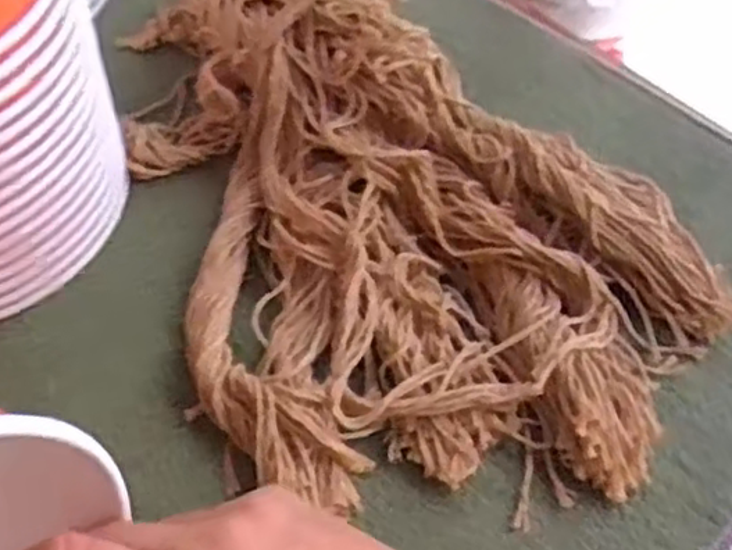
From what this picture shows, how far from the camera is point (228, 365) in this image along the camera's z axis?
13.36 inches

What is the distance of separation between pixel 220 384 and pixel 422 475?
88mm

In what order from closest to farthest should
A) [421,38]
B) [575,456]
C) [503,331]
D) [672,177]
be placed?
[575,456]
[503,331]
[421,38]
[672,177]

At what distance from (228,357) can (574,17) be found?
3.108 feet

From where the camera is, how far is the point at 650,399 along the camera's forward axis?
0.352 metres

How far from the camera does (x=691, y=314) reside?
37.0cm

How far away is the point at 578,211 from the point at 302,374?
0.140 m

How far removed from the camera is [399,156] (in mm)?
392

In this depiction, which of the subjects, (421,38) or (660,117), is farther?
(660,117)

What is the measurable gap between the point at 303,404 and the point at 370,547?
0.074 meters

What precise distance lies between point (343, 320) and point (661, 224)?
0.147m

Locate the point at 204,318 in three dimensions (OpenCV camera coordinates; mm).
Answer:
(-68, 19, 356)

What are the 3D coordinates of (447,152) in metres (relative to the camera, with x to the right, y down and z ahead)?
(0.038, -0.057, 0.403)

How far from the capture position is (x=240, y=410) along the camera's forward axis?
33.1cm

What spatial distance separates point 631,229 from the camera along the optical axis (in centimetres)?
37.4

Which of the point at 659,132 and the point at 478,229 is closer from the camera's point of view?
the point at 478,229

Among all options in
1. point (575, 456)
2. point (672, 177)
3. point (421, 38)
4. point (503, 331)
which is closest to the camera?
point (575, 456)

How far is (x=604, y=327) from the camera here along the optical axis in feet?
1.194

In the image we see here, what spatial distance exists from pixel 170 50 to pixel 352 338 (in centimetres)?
22.1

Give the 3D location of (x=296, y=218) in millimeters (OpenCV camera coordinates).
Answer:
(-31, -25, 376)

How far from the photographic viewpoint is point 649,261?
1.216ft

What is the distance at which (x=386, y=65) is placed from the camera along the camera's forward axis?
38.9 centimetres
